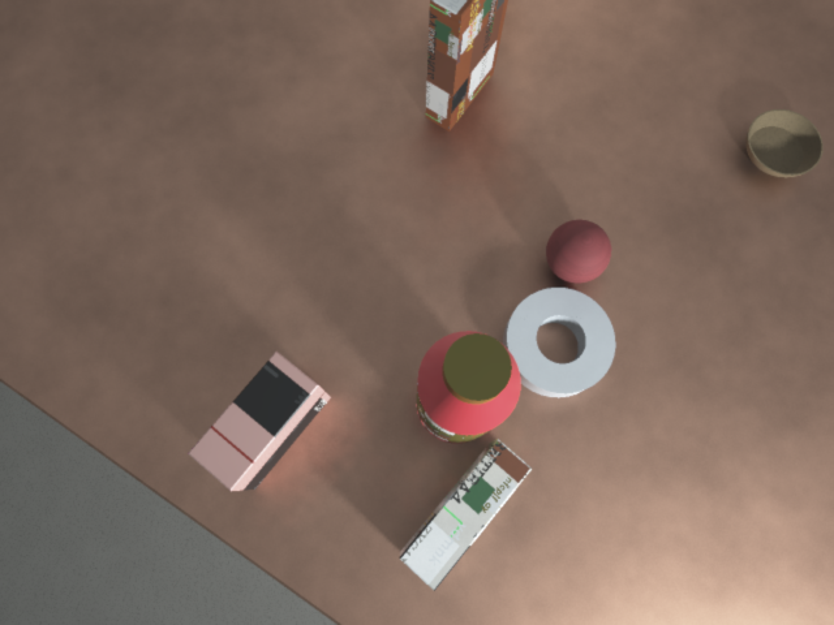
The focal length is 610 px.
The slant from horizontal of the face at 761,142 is 0°.
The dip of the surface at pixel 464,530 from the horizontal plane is 0°.
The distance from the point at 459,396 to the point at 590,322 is 16.0 centimetres.
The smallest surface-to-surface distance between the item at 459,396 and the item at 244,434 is 5.6 centimetres.
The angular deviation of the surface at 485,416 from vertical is 26°.
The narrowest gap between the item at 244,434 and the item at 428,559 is 9.5 centimetres.
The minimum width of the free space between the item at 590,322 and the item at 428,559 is 4.3 centimetres.
